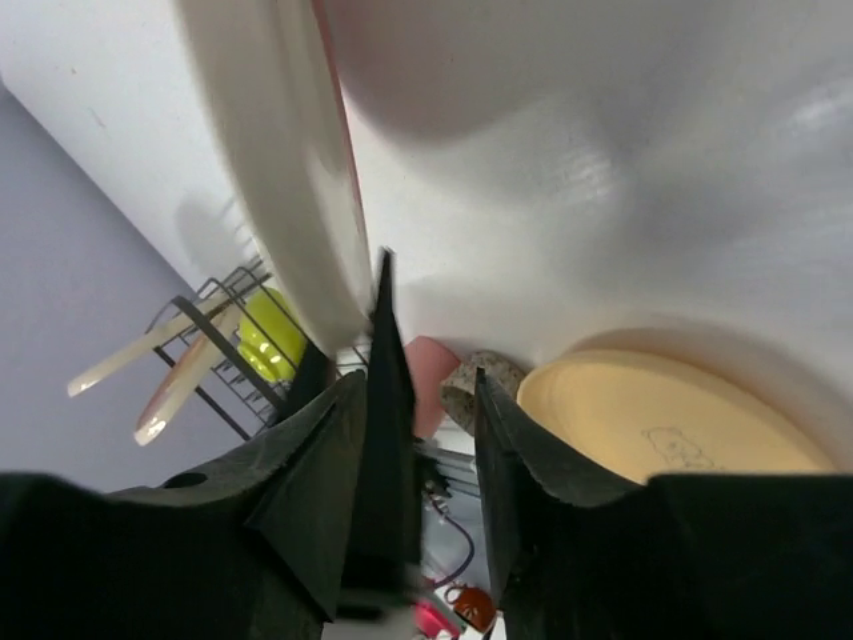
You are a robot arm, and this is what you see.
The z-distance from the camera to the pink cup at x=431, y=360 is 42.4cm.
